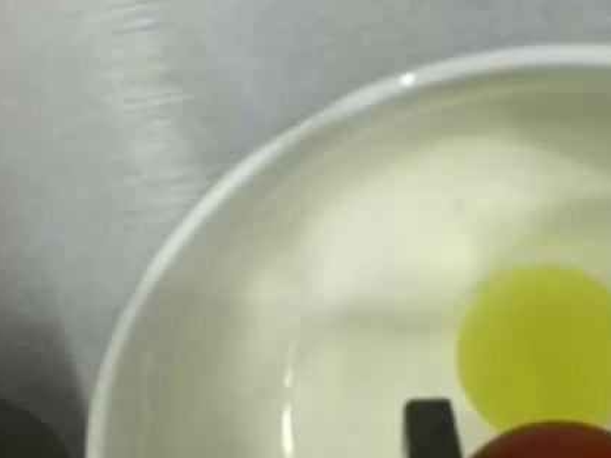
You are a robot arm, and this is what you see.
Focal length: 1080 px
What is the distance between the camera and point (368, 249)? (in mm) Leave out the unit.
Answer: 259
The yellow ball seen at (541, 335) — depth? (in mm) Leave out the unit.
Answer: 238
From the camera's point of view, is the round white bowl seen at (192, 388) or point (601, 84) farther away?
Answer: round white bowl seen at (192, 388)
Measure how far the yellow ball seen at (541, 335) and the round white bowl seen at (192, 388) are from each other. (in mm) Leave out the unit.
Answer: 80
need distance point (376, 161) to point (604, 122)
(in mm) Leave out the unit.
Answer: 51
